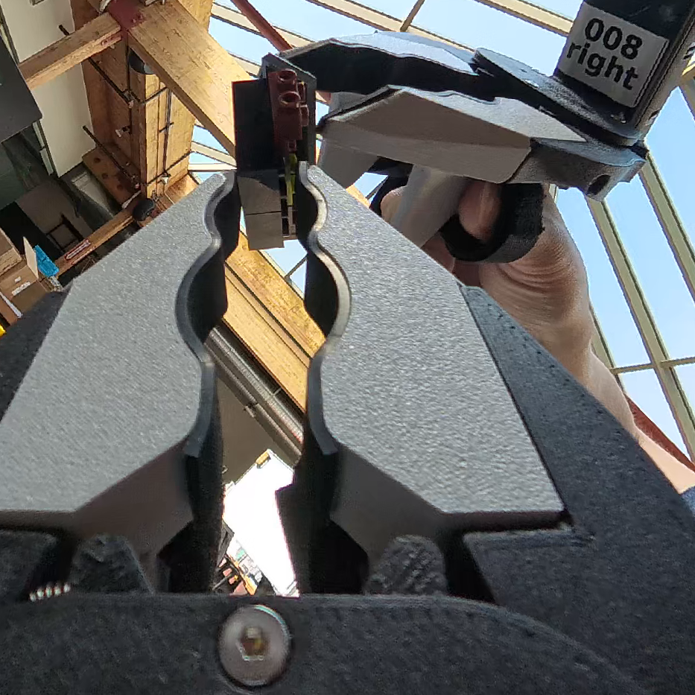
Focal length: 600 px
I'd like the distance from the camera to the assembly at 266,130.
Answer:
13.3 cm
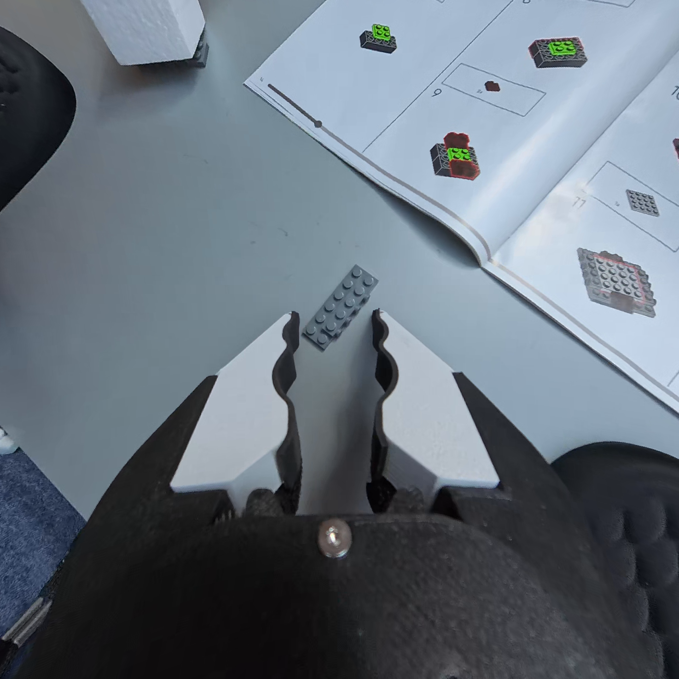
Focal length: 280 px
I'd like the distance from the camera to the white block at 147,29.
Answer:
16.6 cm
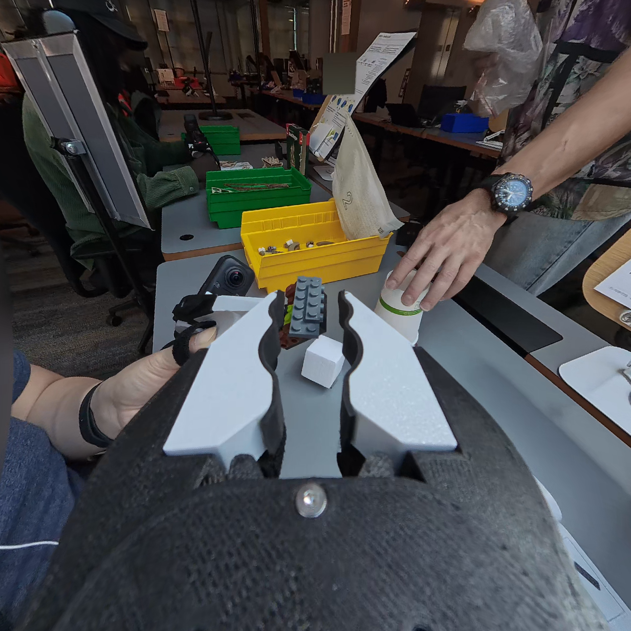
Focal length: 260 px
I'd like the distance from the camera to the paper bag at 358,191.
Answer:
55.7 cm
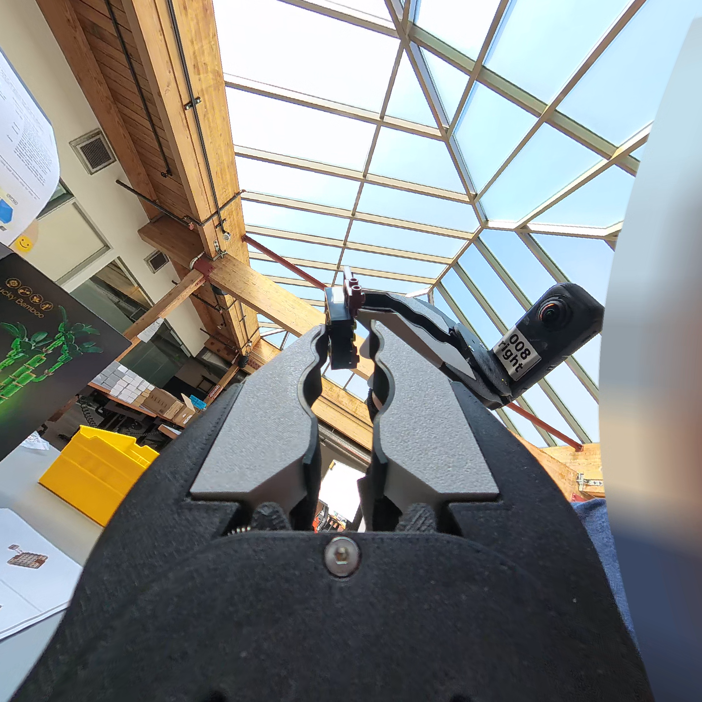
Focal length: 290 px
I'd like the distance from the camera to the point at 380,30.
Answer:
305.5 cm
